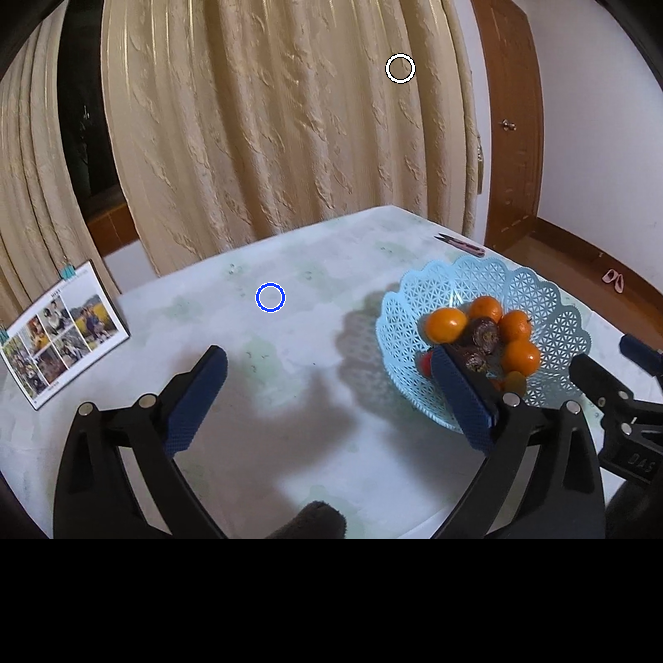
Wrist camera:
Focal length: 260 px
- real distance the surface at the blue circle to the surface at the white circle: 30.9 inches
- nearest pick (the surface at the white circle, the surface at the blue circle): the surface at the blue circle
